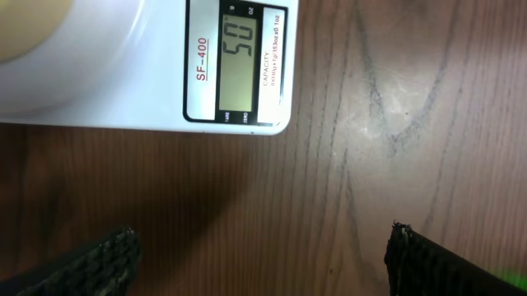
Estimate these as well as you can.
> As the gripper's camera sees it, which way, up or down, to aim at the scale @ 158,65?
up
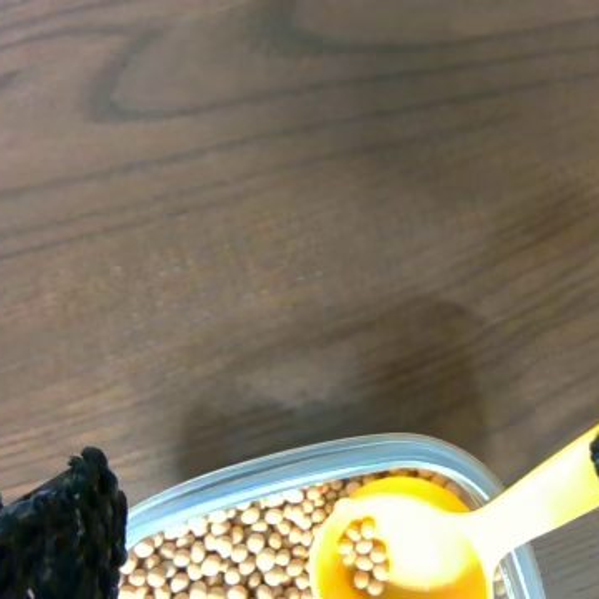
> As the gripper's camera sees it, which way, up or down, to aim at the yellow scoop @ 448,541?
down
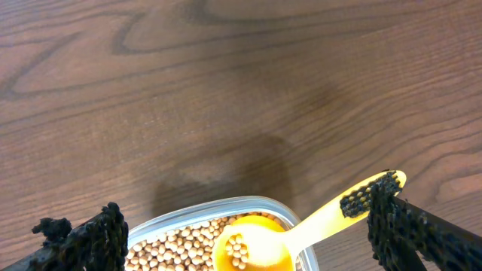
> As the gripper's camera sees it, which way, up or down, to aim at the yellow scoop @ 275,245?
down
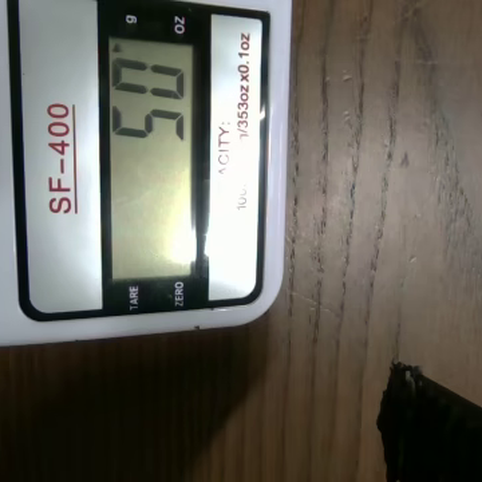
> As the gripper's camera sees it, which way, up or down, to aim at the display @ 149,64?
up
